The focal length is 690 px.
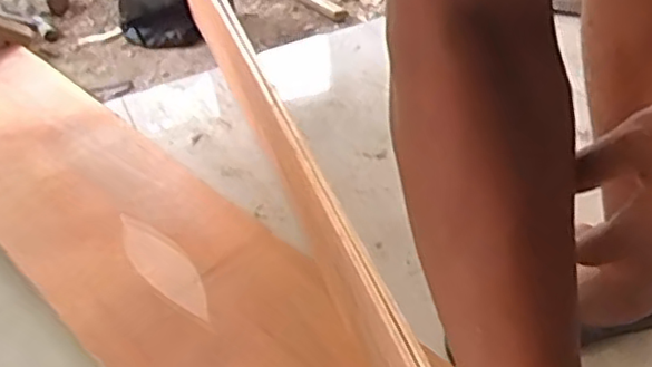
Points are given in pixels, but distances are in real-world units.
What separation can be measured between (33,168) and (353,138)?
435 millimetres

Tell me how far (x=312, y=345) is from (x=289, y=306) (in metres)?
0.070

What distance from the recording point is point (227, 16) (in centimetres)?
93.3

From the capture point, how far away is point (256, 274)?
0.802 m

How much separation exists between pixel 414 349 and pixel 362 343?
0.225 m

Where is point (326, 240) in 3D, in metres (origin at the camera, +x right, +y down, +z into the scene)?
(0.001, 0.068, 0.822)

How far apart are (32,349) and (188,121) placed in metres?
0.429

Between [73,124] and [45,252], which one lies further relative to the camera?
[73,124]

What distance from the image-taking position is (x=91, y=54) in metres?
1.395

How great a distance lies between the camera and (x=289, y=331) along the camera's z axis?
72.6 centimetres

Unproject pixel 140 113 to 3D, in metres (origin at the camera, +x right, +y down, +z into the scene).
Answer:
(-0.285, -0.105, 1.129)

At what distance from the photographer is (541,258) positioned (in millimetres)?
306

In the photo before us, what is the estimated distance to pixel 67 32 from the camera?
1471 mm

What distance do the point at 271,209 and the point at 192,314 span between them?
19.4 cm

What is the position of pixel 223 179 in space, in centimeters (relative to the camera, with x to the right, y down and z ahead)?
(-13.6, -0.4, 96.1)

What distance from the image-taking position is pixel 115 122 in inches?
43.44

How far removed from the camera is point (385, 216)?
859mm

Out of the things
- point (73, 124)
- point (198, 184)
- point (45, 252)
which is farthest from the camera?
point (73, 124)

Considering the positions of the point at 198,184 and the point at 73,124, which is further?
the point at 73,124

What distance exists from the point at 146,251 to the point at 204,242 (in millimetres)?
69

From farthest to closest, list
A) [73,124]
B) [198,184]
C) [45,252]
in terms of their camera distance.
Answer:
[73,124] > [198,184] > [45,252]

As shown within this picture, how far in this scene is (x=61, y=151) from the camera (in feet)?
3.337
